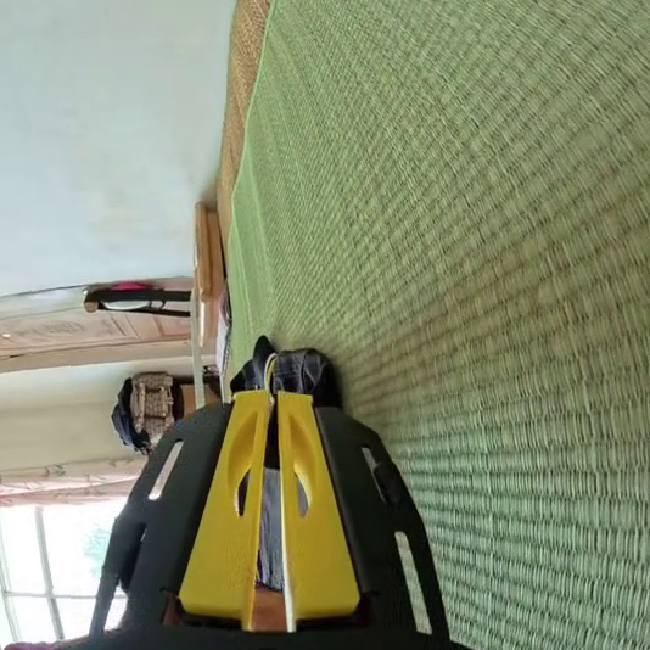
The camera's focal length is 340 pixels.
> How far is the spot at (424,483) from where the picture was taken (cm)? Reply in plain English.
From the viewpoint of this photo, the spot at (424,483) is 14cm away.
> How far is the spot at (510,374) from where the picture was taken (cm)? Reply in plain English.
From the viewpoint of this photo, the spot at (510,374) is 11cm away.
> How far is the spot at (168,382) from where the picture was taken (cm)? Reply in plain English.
From the viewpoint of this photo, the spot at (168,382) is 233cm away.
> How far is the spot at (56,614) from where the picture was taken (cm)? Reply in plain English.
From the viewpoint of this photo, the spot at (56,614) is 187cm away.
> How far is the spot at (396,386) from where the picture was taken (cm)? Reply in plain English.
From the viewpoint of this photo, the spot at (396,386) is 17cm away.
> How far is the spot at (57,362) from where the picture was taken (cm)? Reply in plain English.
From the viewpoint of this photo, the spot at (57,362) is 184cm away.
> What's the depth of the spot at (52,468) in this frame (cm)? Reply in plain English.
The range from the camera to the spot at (52,468) is 225cm.
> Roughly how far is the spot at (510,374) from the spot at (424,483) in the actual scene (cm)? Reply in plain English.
In the real scene, the spot at (510,374) and the spot at (424,483) are separated by 7cm, point to point.
